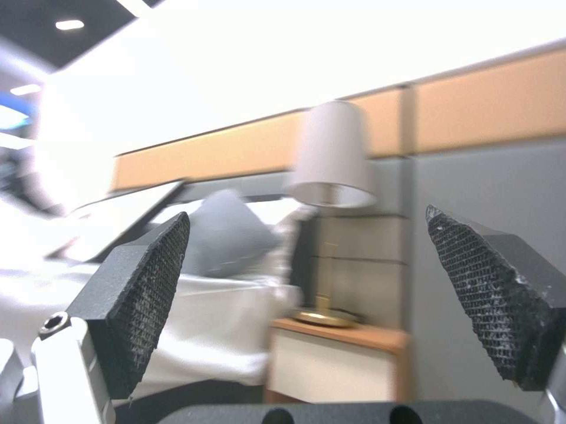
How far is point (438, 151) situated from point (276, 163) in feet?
2.26

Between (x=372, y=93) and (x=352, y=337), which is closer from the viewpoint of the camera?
(x=352, y=337)

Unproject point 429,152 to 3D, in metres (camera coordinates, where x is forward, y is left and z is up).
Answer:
(1.004, -0.510, 0.157)

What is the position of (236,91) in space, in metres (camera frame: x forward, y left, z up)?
(1.610, 0.271, 0.511)

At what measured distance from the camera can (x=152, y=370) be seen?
622 mm

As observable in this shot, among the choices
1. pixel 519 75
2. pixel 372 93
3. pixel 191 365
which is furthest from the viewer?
pixel 372 93

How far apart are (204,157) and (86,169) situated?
142.0 cm

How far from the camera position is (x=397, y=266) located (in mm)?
1013

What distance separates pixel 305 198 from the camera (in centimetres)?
111.2

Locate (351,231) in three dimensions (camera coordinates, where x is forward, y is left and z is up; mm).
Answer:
(1125, -261, -56)

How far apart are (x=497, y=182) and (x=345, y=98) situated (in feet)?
2.01

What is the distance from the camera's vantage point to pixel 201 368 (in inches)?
28.19

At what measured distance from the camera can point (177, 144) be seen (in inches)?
71.60

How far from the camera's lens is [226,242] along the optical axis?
926mm

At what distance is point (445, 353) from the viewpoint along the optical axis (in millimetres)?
899

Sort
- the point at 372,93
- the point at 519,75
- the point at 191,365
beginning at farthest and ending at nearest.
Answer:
1. the point at 372,93
2. the point at 519,75
3. the point at 191,365

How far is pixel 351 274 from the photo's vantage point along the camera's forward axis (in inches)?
43.35

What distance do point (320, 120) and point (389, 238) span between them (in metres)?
0.41

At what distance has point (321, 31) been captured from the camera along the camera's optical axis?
53.87 inches

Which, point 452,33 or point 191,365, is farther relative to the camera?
point 452,33

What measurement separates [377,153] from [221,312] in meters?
0.72

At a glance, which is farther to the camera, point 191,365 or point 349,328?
point 349,328

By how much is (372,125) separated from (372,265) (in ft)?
1.35
